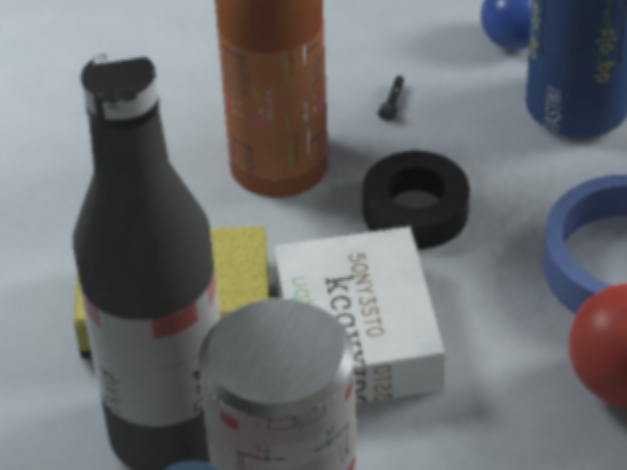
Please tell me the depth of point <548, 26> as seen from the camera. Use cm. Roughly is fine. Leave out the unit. 96
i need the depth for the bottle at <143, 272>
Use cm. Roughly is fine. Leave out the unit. 76
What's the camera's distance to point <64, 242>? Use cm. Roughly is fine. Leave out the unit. 97
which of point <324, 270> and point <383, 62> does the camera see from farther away point <383, 62>
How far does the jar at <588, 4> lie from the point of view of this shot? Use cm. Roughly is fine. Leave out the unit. 94
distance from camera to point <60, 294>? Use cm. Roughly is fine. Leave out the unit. 95
